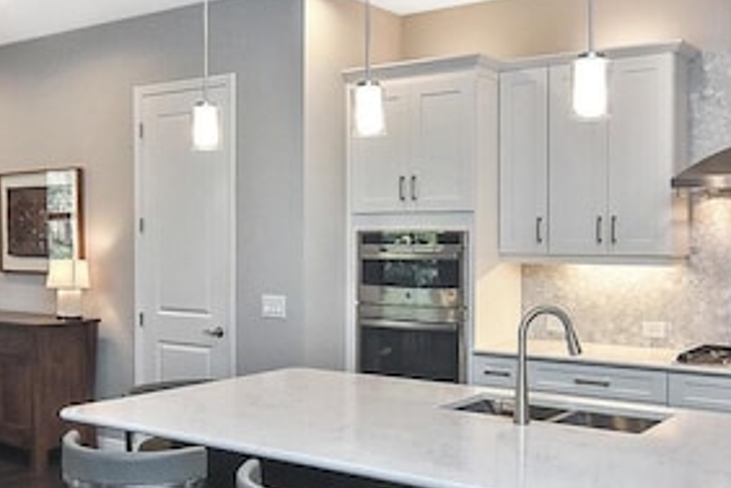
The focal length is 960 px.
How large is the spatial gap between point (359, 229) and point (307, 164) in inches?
18.3

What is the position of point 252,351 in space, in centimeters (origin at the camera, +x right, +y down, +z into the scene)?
(-65, 62, 547)

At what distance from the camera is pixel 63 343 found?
599 centimetres

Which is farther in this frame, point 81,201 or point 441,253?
point 81,201

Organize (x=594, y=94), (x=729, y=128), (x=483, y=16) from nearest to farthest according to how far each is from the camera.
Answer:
1. (x=594, y=94)
2. (x=729, y=128)
3. (x=483, y=16)

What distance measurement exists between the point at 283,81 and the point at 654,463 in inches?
136

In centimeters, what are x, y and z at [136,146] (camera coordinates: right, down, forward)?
(-144, -61, 604)

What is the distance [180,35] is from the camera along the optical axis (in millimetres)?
5819

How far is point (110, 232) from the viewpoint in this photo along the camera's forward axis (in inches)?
246

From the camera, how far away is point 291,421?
2892 mm

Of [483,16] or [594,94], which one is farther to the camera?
[483,16]

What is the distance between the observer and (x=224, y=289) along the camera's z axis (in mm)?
5583

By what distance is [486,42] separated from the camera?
5.66 m

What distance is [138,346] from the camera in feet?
19.8

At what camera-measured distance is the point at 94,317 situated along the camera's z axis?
6.30 meters

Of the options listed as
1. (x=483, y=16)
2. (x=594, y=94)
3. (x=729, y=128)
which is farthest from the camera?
(x=483, y=16)

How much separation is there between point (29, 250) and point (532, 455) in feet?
16.9

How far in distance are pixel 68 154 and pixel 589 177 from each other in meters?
3.53

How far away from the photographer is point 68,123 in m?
6.49

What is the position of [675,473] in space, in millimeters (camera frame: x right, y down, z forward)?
(743, 552, 2310)

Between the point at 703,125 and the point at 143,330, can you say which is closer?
the point at 703,125

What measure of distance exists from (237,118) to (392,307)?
1424 mm

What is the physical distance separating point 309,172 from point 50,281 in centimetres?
205
